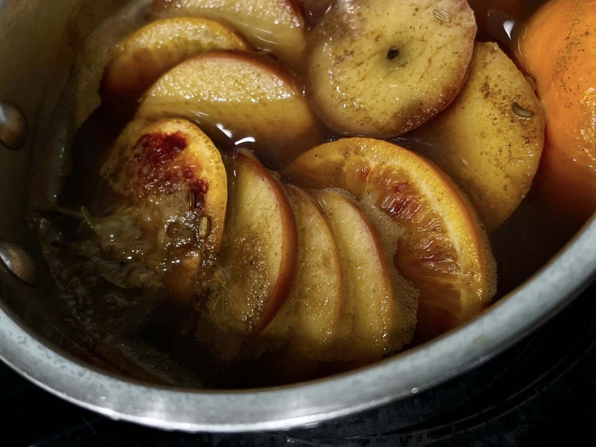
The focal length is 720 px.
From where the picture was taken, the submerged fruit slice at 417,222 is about 243 mm away.
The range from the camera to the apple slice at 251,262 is 246 mm.
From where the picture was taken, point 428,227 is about 241 mm away.
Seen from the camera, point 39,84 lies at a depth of 283 mm.
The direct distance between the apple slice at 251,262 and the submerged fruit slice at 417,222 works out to 58 mm.
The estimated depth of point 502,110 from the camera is 254 mm.
